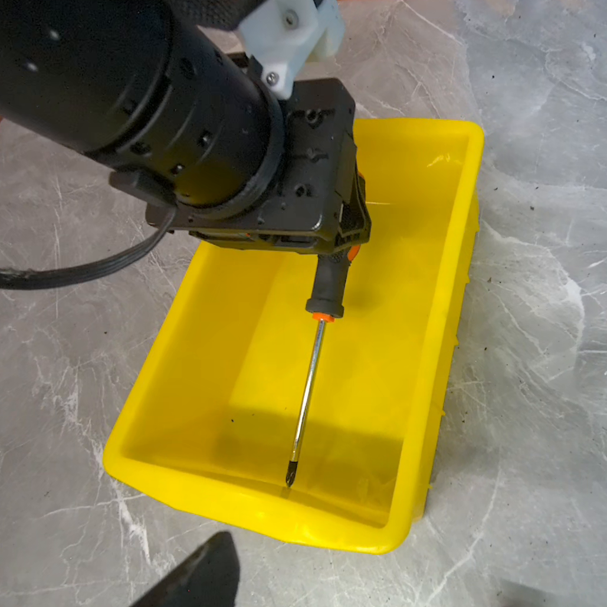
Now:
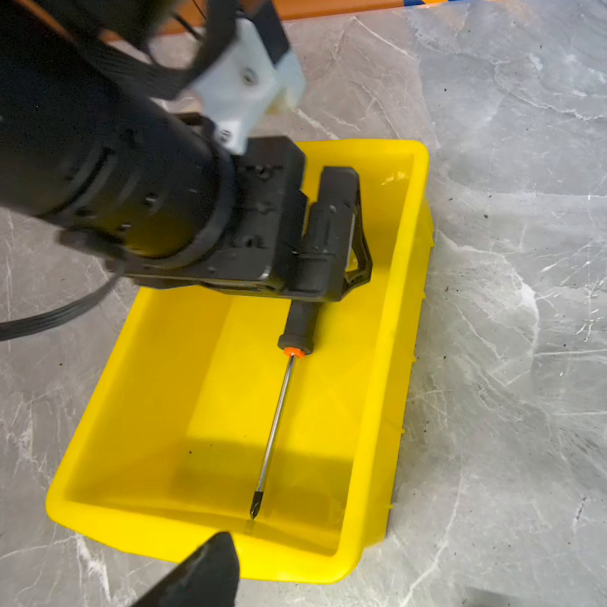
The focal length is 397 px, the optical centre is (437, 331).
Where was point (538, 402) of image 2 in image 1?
[580, 400]
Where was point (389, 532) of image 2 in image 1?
[425, 519]
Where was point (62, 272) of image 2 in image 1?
[107, 243]
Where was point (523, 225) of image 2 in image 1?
[570, 219]
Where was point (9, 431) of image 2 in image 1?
[56, 394]
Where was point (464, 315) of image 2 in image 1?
[507, 308]
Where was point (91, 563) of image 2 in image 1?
[132, 526]
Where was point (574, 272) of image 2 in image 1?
out of view
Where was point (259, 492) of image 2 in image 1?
[294, 462]
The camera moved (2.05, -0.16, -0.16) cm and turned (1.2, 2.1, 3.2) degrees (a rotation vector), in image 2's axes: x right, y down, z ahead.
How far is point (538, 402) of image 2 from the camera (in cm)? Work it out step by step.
Same point in image 1: (580, 400)
Lens distortion: small
With the camera's turn undone = (580, 400) rotated by (-1.2, -2.1, -3.2) degrees = (568, 400)
Parallax in x = 568 - 538 = 30 px
Pixels from centre = 568 - 437 = 131 px
Depth = (focal length * move right - pixels from centre * move ahead) / parallax = (397 * 2.05 - 131 * (-0.16)) / 30 = (813.85 - (-20.96)) / 30 = 834.81 / 30 = 27.8 cm
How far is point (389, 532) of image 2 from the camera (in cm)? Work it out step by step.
Same point in image 1: (425, 519)
Lens distortion: small, but non-square pixels can throw off triangulation
Estimated depth ~ 26.2 cm
